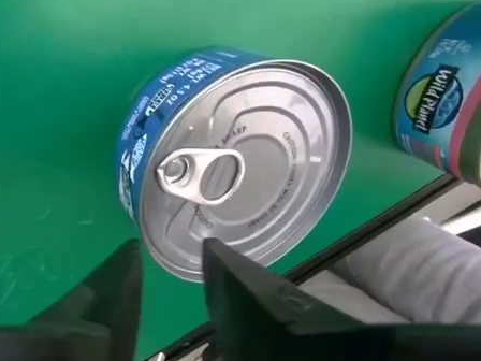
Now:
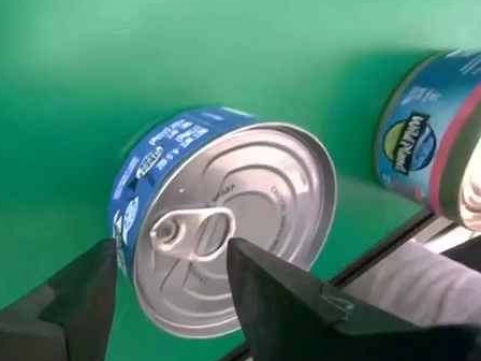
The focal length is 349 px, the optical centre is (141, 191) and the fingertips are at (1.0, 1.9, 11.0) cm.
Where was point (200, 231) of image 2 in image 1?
[208, 172]
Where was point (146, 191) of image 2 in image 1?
[155, 127]
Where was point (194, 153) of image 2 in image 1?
[206, 88]
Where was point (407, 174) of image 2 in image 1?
[427, 133]
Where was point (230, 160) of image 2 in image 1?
[242, 99]
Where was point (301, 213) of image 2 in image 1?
[313, 163]
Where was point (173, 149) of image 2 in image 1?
[184, 85]
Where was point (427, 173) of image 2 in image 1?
[450, 131]
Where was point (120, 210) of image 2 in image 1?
[128, 148]
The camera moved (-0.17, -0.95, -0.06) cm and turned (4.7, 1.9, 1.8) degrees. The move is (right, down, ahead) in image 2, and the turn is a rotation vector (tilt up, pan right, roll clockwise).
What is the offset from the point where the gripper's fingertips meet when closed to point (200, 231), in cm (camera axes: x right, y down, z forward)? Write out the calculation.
In image 1: (208, 172)
Lens distortion: small
Corrected for the turn = (208, 172) rotated by (-4.7, -1.9, -1.8) degrees = (196, 199)
Shift in y = 199 - 231 = -32 px
Pixels from centre = 199 - 191 = 8 px
Depth = (focal length · move down - pixels from centre · move ahead) / shift = (349 · (-0.95) - 8 · (-0.06)) / (-32) = (-331.55 - (-0.48)) / (-32) = -331.07 / (-32) = 10.3 cm
Right of the camera = (x - centre x) · depth / focal length = (200 - 141) · 10.3 / 349 = 1.7 cm
Down from the camera = (y - centre y) · depth / focal length = (231 - 191) · 10.3 / 349 = 1.2 cm
Offset = (right, down, depth) - fingertips = (1.7, 1.2, 10.3) - (1.0, 1.9, 11.0) = (0.7, -0.7, -0.7) cm
If I closed now, would that point be between the fingertips? yes
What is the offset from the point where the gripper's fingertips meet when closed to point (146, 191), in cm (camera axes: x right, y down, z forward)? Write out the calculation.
In image 1: (155, 127)
Lens distortion: small
Corrected for the turn = (155, 127) rotated by (-4.7, -1.9, -1.8) degrees = (142, 156)
Shift in y = 156 - 191 = -35 px
Pixels from centre = 156 - 191 = -35 px
Depth = (focal length · move down - pixels from centre · move ahead) / shift = (349 · (-0.95) - (-35) · (-0.06)) / (-35) = (-331.55 - 2.1) / (-35) = -333.65 / (-35) = 9.5 cm
Right of the camera = (x - centre x) · depth / focal length = (146 - 141) · 9.5 / 349 = 0.1 cm
Down from the camera = (y - centre y) · depth / focal length = (191 - 191) · 9.5 / 349 = 0.0 cm
Offset = (right, down, depth) - fingertips = (0.1, 0.0, 9.5) - (1.0, 1.9, 11.0) = (-0.9, -1.9, -1.5) cm
If I closed now, would that point be between the fingertips? no
